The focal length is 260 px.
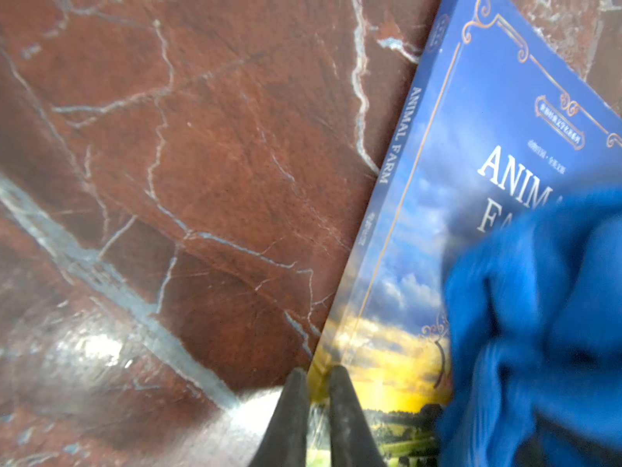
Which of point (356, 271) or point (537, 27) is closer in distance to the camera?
point (356, 271)

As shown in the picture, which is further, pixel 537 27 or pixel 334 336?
pixel 537 27

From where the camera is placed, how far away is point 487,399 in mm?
94

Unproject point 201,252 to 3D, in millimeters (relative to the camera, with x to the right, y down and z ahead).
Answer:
(-35, 6, 84)

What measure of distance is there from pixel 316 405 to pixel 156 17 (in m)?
0.125

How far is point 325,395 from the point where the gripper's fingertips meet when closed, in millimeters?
6

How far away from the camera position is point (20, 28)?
0.210 ft

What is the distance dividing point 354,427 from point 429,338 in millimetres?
58

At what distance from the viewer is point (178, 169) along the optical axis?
0.258ft

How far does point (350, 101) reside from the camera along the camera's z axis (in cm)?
9.3

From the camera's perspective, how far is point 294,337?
0.099 m

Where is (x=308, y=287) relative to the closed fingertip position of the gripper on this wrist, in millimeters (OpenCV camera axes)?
(-4, -31, 2)

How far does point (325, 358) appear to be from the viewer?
9.7 cm

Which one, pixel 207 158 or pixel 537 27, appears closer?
pixel 207 158

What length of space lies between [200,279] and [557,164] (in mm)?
163

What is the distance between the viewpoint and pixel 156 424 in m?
0.087

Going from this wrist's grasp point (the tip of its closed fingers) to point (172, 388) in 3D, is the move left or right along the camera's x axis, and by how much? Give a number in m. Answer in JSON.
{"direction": "left", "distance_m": 0.048}

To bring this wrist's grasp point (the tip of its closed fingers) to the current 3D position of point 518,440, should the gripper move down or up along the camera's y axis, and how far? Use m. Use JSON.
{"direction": "down", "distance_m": 0.020}

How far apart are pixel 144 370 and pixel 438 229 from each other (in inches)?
4.46

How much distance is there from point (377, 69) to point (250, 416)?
0.128m

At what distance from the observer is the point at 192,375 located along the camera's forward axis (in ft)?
0.290

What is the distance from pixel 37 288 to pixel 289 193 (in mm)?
73

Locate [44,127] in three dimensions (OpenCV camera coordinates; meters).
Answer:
(-0.068, -0.025, 0.068)

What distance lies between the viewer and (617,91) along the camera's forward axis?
14.3cm

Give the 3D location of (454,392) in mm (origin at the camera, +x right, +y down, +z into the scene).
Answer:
(64, 66, 115)
